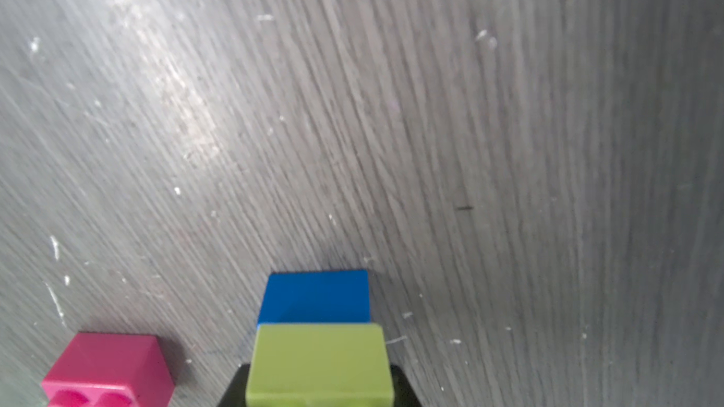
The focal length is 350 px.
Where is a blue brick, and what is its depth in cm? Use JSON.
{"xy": [315, 298], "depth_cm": 10.4}
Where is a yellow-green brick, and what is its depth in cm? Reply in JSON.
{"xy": [317, 355], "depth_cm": 8.6}
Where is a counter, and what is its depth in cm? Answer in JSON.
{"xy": [551, 136], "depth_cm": 8.6}
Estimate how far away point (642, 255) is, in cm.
10.2
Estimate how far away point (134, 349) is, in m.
0.13
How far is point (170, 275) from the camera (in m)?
0.12
